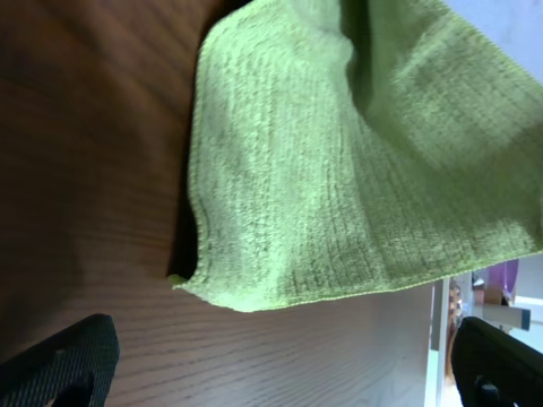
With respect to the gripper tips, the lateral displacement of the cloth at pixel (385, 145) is 7.4 cm right.
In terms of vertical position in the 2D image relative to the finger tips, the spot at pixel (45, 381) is further down.
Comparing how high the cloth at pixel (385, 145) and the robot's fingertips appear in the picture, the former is higher.
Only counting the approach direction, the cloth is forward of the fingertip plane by 18.1 cm.
